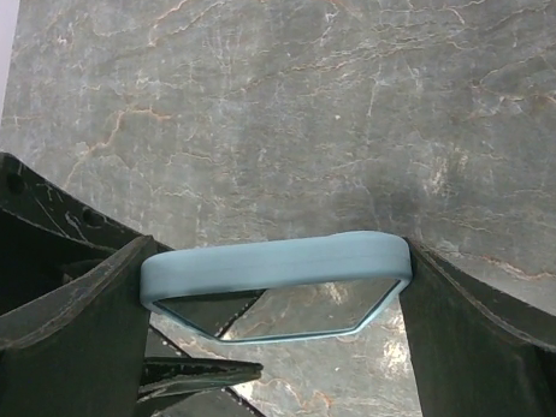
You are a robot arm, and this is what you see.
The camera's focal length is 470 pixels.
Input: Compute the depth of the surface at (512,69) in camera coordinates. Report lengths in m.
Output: 0.237
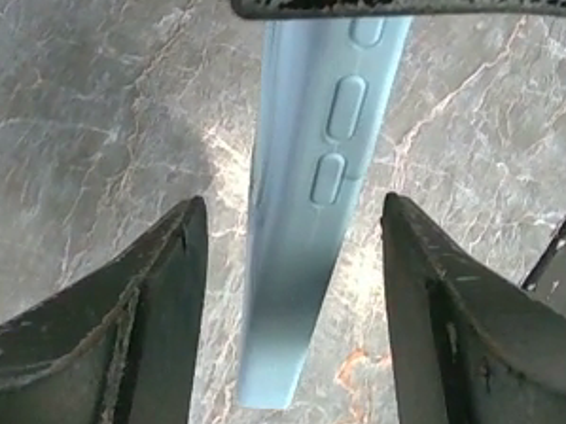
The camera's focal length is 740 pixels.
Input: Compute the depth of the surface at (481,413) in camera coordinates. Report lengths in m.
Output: 0.067
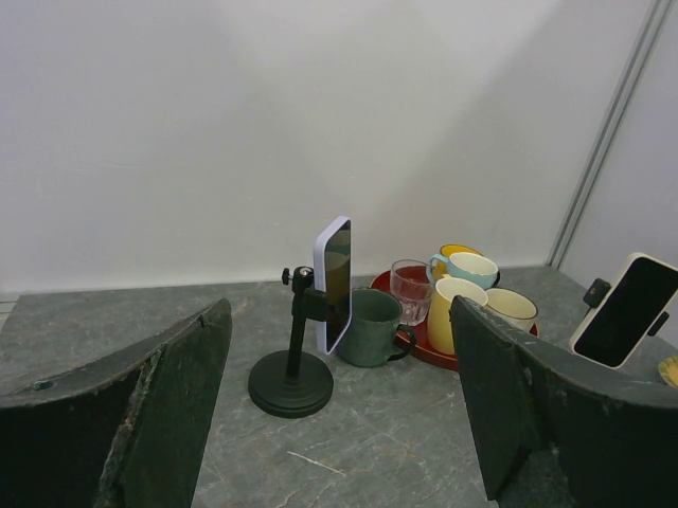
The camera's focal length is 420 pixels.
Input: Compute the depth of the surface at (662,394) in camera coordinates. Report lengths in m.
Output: 0.066
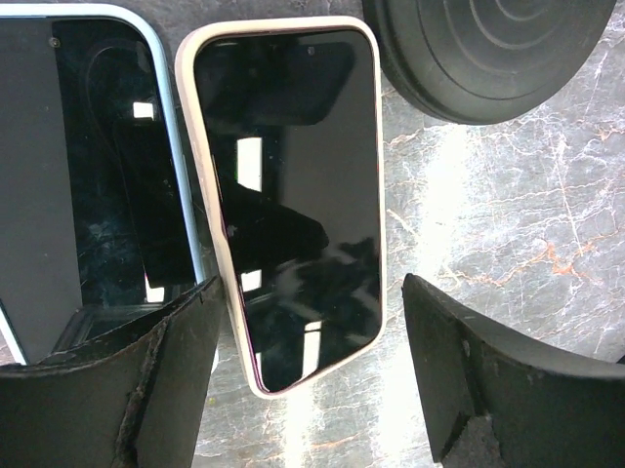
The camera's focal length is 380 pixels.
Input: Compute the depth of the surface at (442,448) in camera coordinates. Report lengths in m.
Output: 0.104
